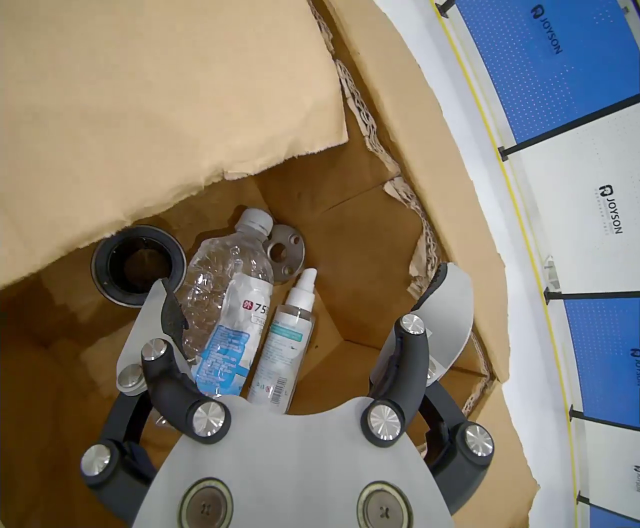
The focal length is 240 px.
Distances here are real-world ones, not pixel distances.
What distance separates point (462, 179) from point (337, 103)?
12.4 cm

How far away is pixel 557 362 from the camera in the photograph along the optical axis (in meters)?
2.173

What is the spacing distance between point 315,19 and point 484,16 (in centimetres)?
290.6

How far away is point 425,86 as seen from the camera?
18.3 centimetres

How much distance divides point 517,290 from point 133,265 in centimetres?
258.0

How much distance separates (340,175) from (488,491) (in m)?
0.242

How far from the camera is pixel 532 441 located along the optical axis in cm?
185.8

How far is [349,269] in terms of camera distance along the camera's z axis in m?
0.216

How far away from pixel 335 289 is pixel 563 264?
2990 mm

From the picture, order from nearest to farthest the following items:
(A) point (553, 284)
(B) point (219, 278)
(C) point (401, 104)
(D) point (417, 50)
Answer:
(C) point (401, 104) → (B) point (219, 278) → (D) point (417, 50) → (A) point (553, 284)

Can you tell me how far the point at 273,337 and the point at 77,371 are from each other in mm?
152

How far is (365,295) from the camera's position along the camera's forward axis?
21.7 centimetres

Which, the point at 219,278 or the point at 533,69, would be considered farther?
the point at 533,69

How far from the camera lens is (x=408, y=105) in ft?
0.504

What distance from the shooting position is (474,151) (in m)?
1.817

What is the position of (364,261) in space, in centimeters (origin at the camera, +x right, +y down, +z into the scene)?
(4.6, 0.3, 19.6)

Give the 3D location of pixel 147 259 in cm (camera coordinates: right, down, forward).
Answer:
(-13.1, 0.1, 19.7)

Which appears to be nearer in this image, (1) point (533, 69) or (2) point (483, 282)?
(2) point (483, 282)

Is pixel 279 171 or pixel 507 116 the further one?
pixel 507 116

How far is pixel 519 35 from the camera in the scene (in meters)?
1.626

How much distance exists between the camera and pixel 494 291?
0.180 meters

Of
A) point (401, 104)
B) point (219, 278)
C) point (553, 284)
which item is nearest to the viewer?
point (401, 104)

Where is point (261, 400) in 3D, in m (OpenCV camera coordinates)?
(-0.041, 0.127, 0.213)
